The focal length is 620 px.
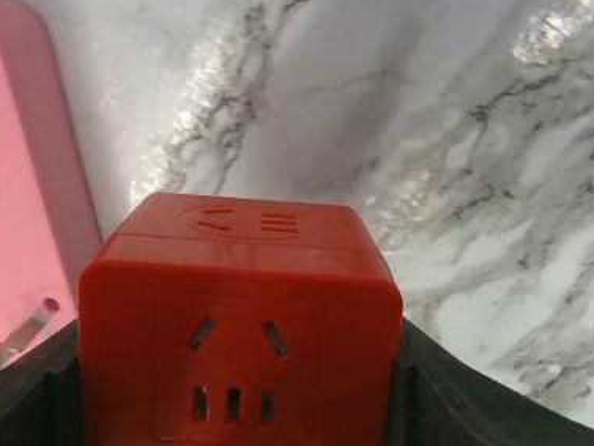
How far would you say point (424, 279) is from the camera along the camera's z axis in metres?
0.222

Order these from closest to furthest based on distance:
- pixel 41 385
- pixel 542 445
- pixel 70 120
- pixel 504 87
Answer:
1. pixel 542 445
2. pixel 41 385
3. pixel 504 87
4. pixel 70 120

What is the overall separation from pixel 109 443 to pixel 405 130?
0.132m

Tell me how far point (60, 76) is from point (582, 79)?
0.537ft

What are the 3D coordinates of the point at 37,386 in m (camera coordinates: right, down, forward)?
(-0.042, 0.026, 0.096)

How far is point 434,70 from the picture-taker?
0.191 meters

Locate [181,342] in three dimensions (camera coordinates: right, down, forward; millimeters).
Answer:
(-21, 21, 109)

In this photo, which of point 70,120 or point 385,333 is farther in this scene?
point 70,120

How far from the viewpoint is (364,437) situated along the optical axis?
0.376 feet

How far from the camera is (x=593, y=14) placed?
179 millimetres

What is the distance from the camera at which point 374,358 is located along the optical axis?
0.112 metres

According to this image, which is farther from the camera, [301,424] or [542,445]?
[301,424]

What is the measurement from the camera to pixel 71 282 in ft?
0.682

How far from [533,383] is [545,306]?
0.035m

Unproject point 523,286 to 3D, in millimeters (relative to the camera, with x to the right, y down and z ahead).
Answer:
(79, 22, 218)

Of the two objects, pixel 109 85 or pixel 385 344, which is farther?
pixel 109 85

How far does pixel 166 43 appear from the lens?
0.197 metres

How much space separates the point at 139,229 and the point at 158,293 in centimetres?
2.2

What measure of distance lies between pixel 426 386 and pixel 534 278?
0.437ft

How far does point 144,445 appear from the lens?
0.113 metres

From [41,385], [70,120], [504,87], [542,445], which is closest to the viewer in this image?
[542,445]

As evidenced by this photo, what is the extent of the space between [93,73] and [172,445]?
135 millimetres

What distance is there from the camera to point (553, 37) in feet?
0.598
